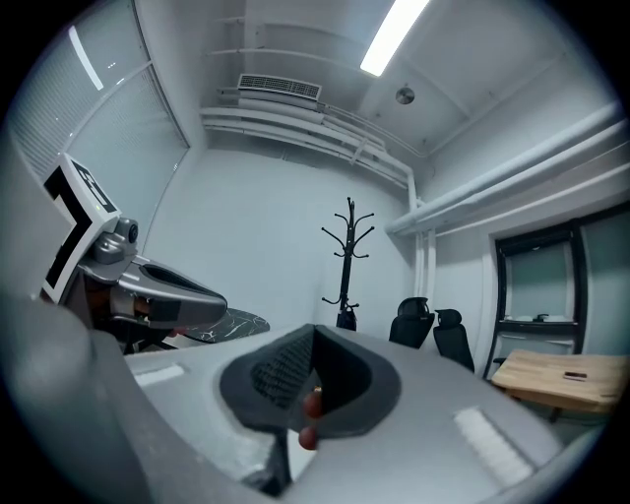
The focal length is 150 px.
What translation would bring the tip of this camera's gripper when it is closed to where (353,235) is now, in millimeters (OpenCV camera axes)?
(267, -159, 902)

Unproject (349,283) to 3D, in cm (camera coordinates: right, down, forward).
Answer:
(41.0, 39.3, 176.8)

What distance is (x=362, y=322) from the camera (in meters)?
1.723

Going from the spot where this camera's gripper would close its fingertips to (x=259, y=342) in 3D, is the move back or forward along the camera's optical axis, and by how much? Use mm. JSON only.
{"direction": "back", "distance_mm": 37}

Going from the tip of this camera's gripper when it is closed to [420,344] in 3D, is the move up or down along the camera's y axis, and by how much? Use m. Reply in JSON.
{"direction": "down", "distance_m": 0.790}

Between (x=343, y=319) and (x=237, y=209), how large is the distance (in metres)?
1.573

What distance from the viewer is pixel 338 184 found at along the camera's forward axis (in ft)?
6.450

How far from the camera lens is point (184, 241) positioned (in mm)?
1357

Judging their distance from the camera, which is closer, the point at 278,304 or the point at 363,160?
the point at 278,304

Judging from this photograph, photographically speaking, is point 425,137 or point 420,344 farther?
point 425,137

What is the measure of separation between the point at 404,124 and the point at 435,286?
2.309 meters

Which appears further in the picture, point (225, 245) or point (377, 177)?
point (377, 177)

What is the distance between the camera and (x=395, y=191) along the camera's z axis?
2.258 m

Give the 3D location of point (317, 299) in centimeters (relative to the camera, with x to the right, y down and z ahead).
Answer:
(1.2, 55.6, 163.9)

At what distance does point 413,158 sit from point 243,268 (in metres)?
2.848

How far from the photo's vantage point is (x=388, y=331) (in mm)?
1782

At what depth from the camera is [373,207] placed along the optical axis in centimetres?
206.5

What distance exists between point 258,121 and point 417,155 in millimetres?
2273

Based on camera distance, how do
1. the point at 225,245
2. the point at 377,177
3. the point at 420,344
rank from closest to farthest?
1. the point at 420,344
2. the point at 225,245
3. the point at 377,177

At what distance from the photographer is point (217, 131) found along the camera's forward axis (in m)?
1.627

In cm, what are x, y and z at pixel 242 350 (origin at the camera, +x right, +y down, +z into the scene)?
(-3.5, 4.8, 5.9)

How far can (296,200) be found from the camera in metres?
1.764

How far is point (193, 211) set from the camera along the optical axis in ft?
4.673

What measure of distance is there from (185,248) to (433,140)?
368.2cm

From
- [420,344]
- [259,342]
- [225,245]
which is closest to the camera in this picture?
[259,342]

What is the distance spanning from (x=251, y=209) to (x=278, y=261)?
2.247 ft

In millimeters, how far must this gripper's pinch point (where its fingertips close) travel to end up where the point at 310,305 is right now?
1606
